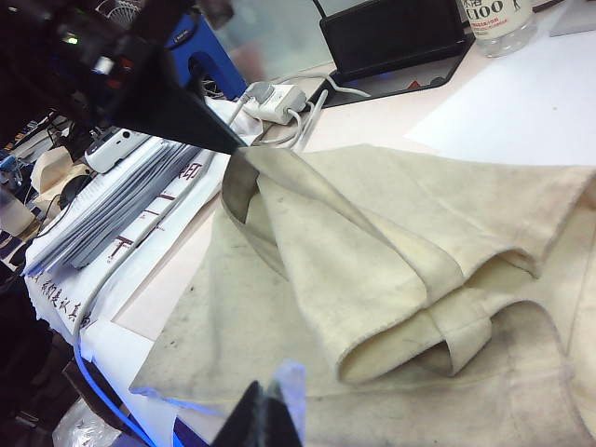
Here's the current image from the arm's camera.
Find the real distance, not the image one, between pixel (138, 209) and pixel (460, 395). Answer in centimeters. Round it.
approximately 60 cm
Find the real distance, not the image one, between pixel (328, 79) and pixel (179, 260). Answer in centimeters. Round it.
approximately 40 cm
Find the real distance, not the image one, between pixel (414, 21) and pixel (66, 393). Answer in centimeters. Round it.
approximately 191 cm
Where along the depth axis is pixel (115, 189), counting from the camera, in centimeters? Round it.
approximately 68 cm
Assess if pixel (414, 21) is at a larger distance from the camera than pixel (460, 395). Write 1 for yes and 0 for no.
1
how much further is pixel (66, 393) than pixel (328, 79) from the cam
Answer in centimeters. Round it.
approximately 103 cm
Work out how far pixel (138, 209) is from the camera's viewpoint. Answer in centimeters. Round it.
approximately 70 cm
